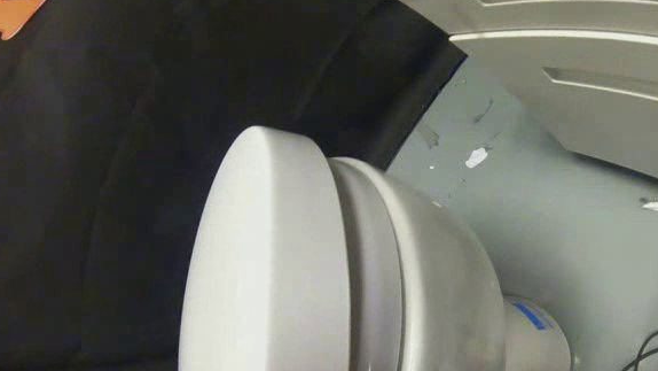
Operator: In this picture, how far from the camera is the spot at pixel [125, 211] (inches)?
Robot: 33.7
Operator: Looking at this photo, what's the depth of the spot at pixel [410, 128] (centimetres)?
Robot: 105.3
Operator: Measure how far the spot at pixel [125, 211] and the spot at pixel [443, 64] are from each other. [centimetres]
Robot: 94.5
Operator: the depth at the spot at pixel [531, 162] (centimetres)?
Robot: 63.1
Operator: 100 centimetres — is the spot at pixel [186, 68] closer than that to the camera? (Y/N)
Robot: Y
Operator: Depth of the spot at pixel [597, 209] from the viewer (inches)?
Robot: 18.9
